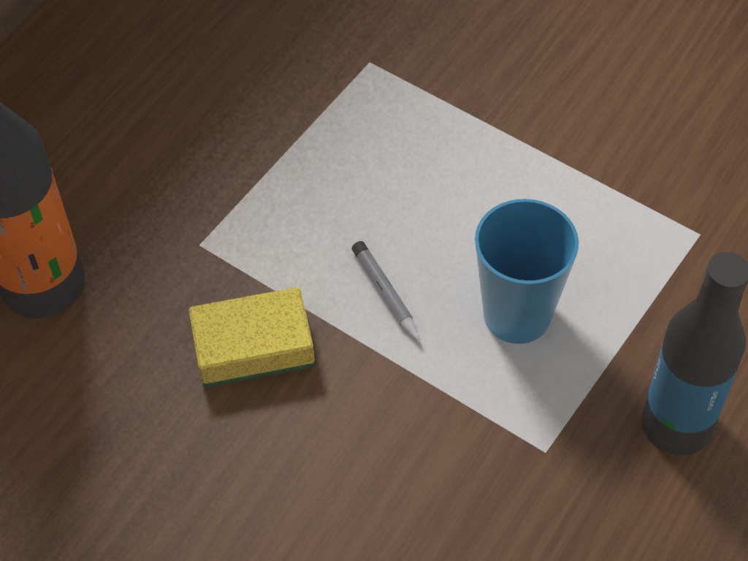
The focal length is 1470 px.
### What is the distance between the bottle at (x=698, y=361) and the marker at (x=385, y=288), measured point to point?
Approx. 0.31 m

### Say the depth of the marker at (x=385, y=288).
Approx. 1.30 m

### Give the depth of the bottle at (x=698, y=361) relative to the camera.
Approx. 1.10 m

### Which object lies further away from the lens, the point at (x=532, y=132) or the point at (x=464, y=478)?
The point at (x=532, y=132)

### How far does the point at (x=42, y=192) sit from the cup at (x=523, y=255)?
Approx. 0.41 m

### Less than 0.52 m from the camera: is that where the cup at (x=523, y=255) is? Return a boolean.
False

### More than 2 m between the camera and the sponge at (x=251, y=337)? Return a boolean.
False

